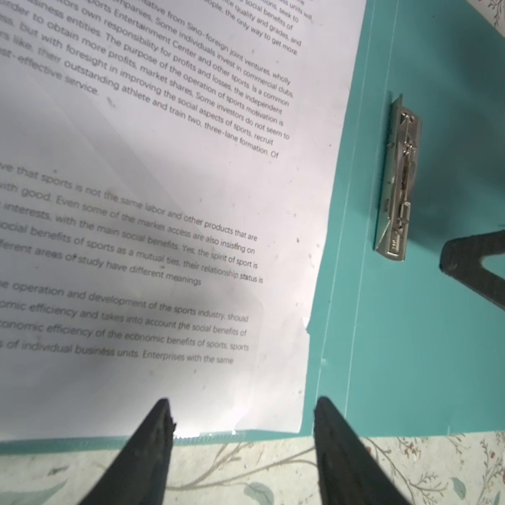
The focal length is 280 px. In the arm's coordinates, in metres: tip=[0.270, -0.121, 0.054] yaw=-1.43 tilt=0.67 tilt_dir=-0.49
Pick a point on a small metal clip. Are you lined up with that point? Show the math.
Small metal clip: pixel (405, 121)
Going straight down, the gripper lands at: (204, 378)
Offset right in the picture ~ 0.132 m
Offset up in the picture ~ 0.136 m
Picture right, in the arm's axes = (cos(yaw), sin(yaw)) = (cos(-1.43), sin(-1.43)) = (0.140, -0.990)
Picture up, in the arm's axes = (-sin(yaw), cos(yaw)) = (0.990, 0.140)
Move = offset right * picture right + offset up * picture up = 0.132 * (0.140, -0.990) + 0.136 * (0.990, 0.140) = (0.153, -0.112) m
Goal = tip + move = (0.270, -0.121) + (0.153, -0.112) = (0.423, -0.233) m
Distance to move = sqrt(0.153**2 + (-0.112)**2) = 0.190 m
Lined up (within 0.02 m)? 0.190 >= 0.02, so no
